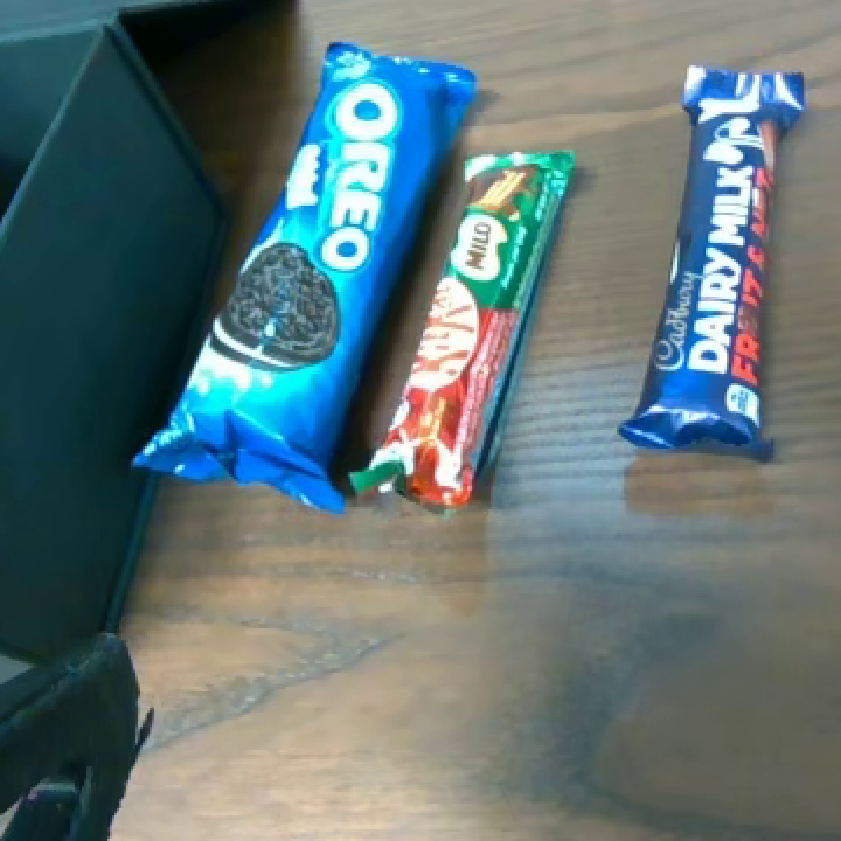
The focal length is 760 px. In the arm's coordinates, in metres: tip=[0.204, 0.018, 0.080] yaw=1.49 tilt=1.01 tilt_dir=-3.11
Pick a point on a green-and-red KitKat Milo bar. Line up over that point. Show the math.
Green-and-red KitKat Milo bar: pixel (435, 454)
Spot straight below the gripper: (565, 790)
Gap right in the picture ≈ -0.027 m
Gap up in the picture ≈ 0.076 m
Picture right, in the arm's axes = (cos(yaw), sin(yaw)) = (cos(1.49), sin(1.49)) = (0.081, 0.997)
Picture up, in the arm's axes = (-sin(yaw), cos(yaw)) = (-0.997, 0.081)
Move = gap right · picture right + gap up · picture up = -0.027 · (0.081, 0.997) + 0.076 · (-0.997, 0.081) = (-0.078, -0.021) m
Goal = tip + move = (0.204, 0.018) + (-0.078, -0.021) = (0.126, -0.003) m
Distance to move = √((-0.078)² + (-0.021)²) = 0.081 m
Lined up to begin with (within 0.02 m)? 0.081 ≥ 0.02, so no
